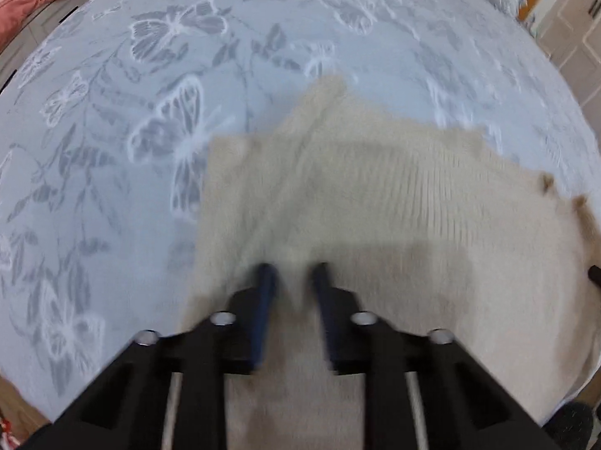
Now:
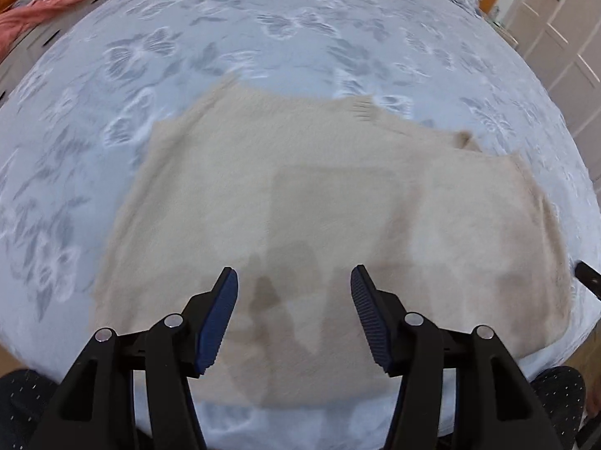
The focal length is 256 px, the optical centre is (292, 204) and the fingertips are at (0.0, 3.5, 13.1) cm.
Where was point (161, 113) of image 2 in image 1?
[216, 118]
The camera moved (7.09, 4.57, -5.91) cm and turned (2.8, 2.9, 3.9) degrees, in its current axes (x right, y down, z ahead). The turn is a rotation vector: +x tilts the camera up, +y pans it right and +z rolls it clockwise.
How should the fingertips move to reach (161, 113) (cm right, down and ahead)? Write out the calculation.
Match in image 1: (216, 118)
Lens distortion: too large to triangulate
Depth ≈ 23.1 cm
Right of the camera ≈ -13.8 cm
Down from the camera ≈ -9.6 cm
From the fingertips = (right, down, depth) - fingertips = (-13.8, -9.6, 23.1) - (0.0, 3.5, 13.1) = (-13.8, -13.1, 10.0) cm
Would closing now pinch that exact spot? no
